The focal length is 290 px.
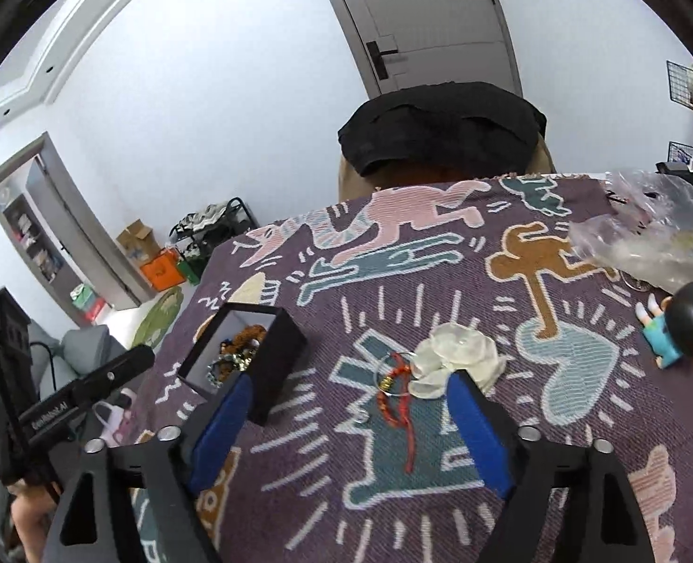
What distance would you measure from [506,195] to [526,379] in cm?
31.2

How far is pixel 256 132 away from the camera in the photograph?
1.562 meters

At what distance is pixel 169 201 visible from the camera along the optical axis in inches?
75.61

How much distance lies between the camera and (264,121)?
1.515 meters

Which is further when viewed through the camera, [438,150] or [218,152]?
[218,152]

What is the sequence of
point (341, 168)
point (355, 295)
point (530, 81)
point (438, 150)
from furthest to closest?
point (530, 81), point (341, 168), point (438, 150), point (355, 295)

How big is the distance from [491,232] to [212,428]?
39.2 cm

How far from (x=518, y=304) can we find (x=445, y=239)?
0.149 metres

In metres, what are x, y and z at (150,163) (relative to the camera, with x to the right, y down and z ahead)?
(-1.460, -0.905, 1.686)

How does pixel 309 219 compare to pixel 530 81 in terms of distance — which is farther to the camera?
pixel 530 81

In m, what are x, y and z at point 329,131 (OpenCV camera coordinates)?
(-0.100, -0.883, 1.547)

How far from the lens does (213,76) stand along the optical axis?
4.231 ft

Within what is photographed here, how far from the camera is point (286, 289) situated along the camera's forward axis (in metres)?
0.423

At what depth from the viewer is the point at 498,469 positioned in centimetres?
6.2

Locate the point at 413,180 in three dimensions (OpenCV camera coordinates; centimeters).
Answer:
(15.5, -23.4, 63.2)

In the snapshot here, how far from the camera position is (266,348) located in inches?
10.81

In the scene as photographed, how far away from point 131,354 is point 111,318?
360.9 cm

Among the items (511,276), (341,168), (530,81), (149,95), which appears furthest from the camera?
(149,95)

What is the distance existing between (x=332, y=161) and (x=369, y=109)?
1.101m

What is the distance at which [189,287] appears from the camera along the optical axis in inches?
88.06

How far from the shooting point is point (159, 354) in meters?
0.391

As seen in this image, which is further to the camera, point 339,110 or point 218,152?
point 218,152

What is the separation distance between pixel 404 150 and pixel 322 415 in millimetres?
550
